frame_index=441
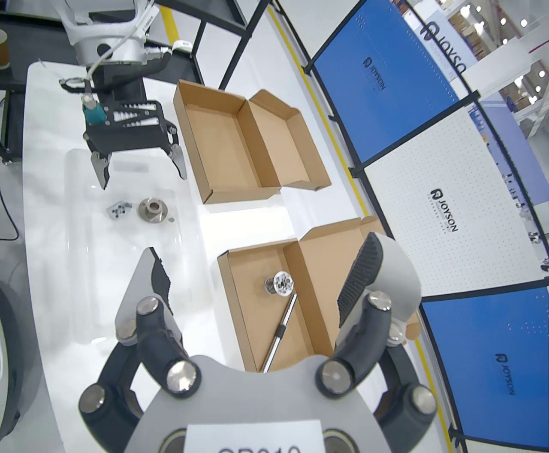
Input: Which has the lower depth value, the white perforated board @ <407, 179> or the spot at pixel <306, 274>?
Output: spot at pixel <306, 274>
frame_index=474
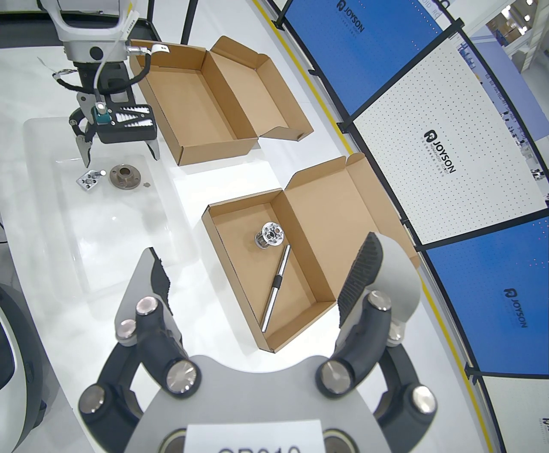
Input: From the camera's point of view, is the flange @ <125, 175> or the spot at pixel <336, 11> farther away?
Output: spot at pixel <336, 11>
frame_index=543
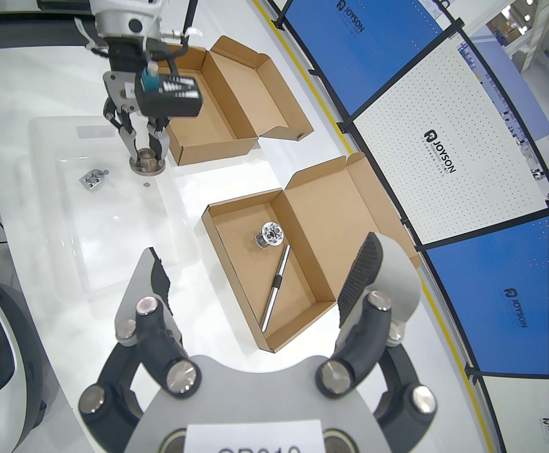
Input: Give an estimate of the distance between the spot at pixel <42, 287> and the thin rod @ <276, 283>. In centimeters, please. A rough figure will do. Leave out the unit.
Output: 41
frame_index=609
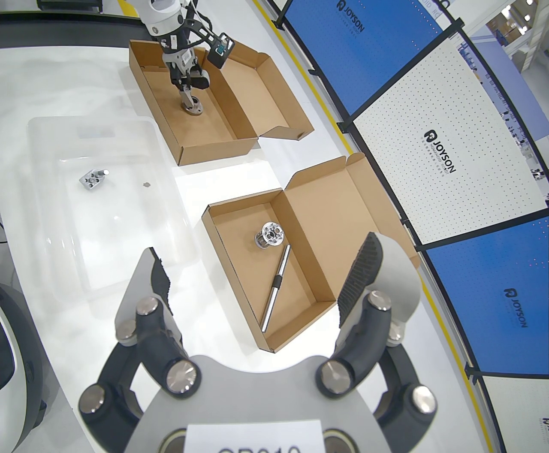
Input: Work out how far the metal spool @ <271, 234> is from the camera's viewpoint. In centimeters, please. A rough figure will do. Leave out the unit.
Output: 47
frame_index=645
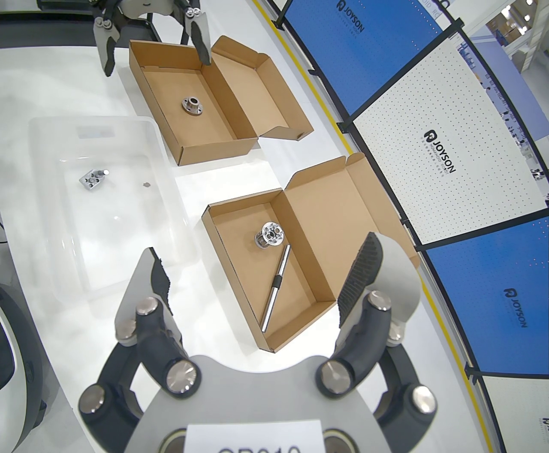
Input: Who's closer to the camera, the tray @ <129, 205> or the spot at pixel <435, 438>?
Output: tray @ <129, 205>
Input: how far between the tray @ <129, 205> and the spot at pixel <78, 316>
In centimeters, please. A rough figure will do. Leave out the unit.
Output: 20
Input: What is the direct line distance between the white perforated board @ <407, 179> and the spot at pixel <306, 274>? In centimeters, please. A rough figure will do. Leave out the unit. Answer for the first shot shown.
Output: 167
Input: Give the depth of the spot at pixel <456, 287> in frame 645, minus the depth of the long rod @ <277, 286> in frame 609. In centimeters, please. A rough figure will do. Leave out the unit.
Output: 119
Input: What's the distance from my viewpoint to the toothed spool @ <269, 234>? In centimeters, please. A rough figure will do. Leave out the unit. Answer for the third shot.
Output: 47
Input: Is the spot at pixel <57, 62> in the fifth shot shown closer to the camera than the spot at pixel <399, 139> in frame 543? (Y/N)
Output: Y.
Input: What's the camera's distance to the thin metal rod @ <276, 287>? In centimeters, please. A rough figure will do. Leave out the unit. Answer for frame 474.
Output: 47
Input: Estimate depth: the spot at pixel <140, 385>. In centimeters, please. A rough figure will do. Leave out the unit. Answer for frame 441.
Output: 33
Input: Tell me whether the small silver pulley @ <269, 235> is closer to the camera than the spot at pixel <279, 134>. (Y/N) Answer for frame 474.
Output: Y.
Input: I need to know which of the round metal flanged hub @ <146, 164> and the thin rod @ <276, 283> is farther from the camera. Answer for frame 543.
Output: thin rod
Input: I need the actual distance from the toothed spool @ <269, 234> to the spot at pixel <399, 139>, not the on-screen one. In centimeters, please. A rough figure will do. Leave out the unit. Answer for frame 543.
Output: 173
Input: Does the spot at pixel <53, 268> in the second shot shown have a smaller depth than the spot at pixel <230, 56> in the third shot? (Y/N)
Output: Y.
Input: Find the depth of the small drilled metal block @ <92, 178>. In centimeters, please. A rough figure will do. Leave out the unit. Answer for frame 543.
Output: 38
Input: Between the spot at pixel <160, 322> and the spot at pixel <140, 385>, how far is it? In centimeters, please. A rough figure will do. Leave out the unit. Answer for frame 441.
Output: 38
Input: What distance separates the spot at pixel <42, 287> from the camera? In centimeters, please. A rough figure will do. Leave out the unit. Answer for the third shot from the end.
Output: 30
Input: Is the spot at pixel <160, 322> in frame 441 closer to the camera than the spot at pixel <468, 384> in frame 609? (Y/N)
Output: Y.
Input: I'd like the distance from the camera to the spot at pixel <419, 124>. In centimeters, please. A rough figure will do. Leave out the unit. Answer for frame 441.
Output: 156
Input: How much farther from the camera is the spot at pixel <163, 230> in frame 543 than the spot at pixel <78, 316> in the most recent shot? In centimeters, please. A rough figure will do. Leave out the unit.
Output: 11
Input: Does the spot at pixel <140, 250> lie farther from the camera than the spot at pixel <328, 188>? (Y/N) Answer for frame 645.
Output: N.
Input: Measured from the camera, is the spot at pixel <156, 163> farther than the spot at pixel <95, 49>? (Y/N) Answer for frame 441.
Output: Y.
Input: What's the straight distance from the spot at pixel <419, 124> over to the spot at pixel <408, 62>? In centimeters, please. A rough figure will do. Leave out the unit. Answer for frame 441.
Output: 51
